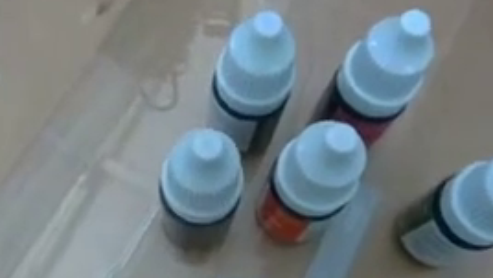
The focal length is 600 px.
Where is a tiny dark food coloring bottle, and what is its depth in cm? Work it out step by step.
Pixel: (201, 177)
Edge pixels: (160, 189), (241, 189)
Apparent span = 241 − 160 = 81 px
Real span ≈ 1.7 cm
Depth = focal length × real span / apparent span = 600 × 1.7 / 81 = 12.6 cm
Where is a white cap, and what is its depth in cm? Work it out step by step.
Pixel: (254, 67)
Edge pixels: (255, 15), (255, 115)
Apparent span = 115 − 15 = 100 px
Real span ≈ 2.1 cm
Depth = focal length × real span / apparent span = 600 × 2.1 / 100 = 12.6 cm
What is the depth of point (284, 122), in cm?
16.6
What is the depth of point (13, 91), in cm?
17.0
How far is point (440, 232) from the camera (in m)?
0.129
